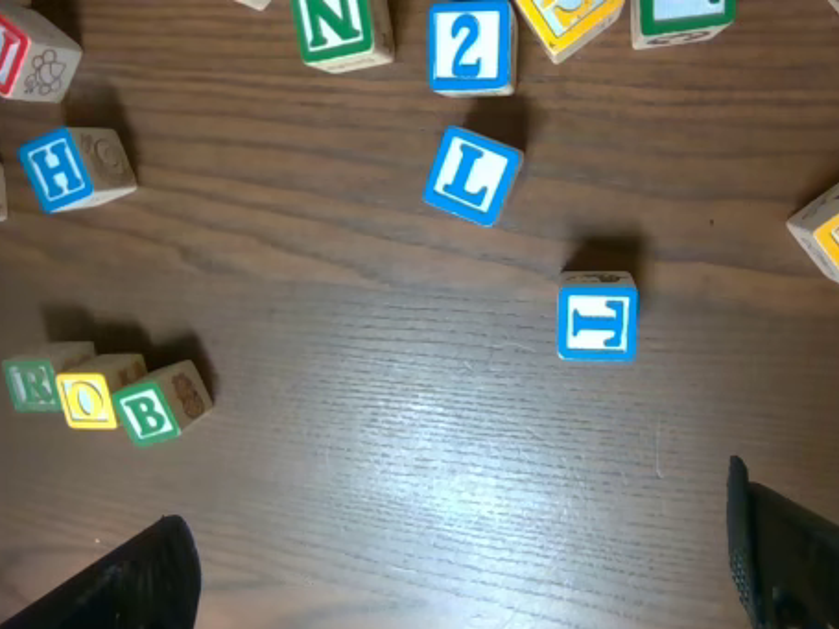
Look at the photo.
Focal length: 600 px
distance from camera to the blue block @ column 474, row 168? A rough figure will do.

23 centimeters.

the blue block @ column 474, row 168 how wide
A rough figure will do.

3 centimeters

